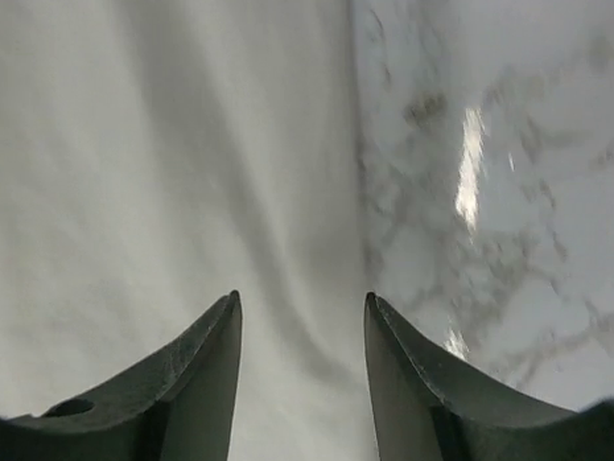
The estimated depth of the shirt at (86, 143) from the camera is 18.1 centimetres.
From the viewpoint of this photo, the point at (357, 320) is 18.4 centimetres away.
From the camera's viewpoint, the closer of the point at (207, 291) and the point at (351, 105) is the point at (351, 105).
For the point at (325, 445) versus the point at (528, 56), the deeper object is the point at (325, 445).
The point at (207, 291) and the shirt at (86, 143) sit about 6.8 centimetres from each other.
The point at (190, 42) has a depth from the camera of 16.4 centimetres.
